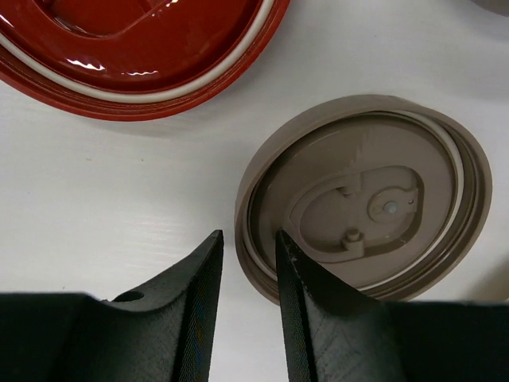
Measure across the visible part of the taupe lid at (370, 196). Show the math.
True size ~ 11.7 cm
Edges: (237, 200), (490, 194)
Apparent size = sqrt((490 - 237)**2 + (200 - 194)**2) = 253 px
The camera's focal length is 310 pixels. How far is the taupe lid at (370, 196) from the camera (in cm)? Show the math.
Depth = focal length * true size / apparent size = 310 * 11.7 / 253 = 14.3 cm
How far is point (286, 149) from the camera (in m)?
0.132
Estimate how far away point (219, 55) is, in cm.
10.9
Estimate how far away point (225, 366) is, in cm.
21.5
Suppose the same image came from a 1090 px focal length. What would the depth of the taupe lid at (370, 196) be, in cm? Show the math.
Depth = focal length * true size / apparent size = 1090 * 11.7 / 253 = 50.4 cm
